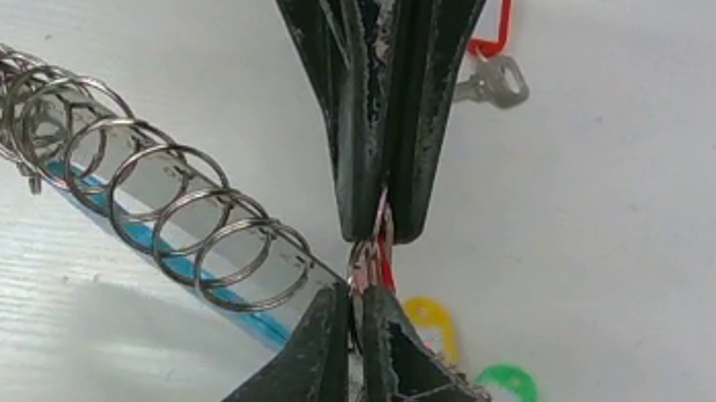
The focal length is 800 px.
Horizontally, the coil is offset from the gripper to the left.
Measured along the approach axis, the fingertips are short of the red tag by 199 mm.
The side-to-side move that centers the gripper on the red tag is 58 mm to the right.
